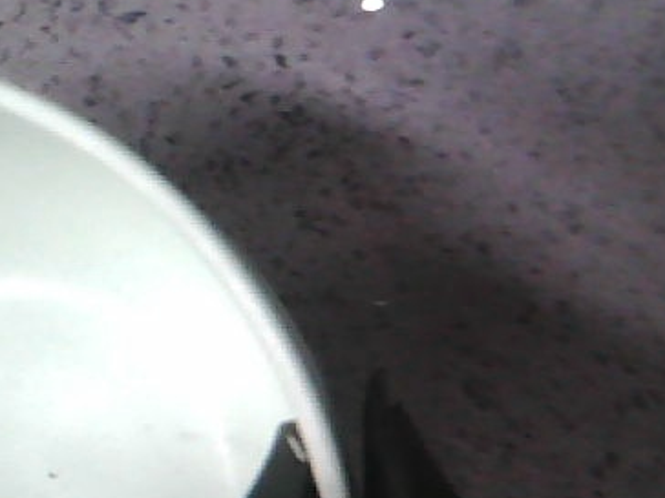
Distance to point (x=532, y=427) exceeds distance to point (x=401, y=478) by how much? Answer: Along the optical axis, point (x=532, y=427) is offset behind point (x=401, y=478) by 77 millimeters.
Determine whether point (x=256, y=93) is located at a distance greater than 100 millimeters from the camera. True or false? Answer: true
How far does the camera sit from point (x=457, y=272)? Answer: The camera sees point (x=457, y=272) at a depth of 177 millimeters.
I'd like the distance from the camera to point (x=455, y=24). Answer: The estimated depth of point (x=455, y=24) from the camera is 180 millimeters.
